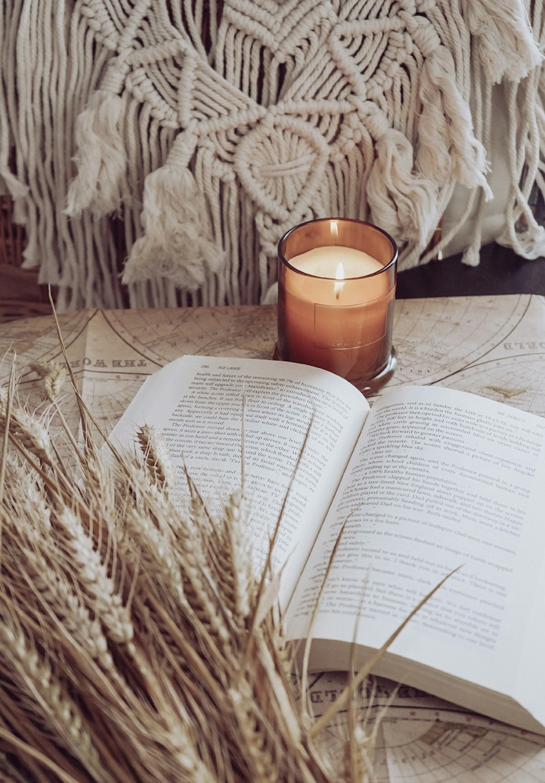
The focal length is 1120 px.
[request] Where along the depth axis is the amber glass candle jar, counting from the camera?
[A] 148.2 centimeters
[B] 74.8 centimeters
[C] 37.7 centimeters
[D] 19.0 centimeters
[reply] B
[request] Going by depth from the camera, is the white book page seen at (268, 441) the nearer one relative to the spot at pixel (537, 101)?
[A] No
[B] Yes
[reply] B
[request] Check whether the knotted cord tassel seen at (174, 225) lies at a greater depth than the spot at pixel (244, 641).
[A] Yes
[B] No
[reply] A
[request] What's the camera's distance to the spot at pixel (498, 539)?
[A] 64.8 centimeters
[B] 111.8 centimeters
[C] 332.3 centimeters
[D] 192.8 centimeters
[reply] A
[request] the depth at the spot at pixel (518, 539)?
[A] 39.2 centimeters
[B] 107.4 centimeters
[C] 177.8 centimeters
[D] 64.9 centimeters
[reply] D
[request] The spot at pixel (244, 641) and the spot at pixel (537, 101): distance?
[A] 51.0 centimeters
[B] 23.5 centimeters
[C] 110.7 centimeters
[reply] A
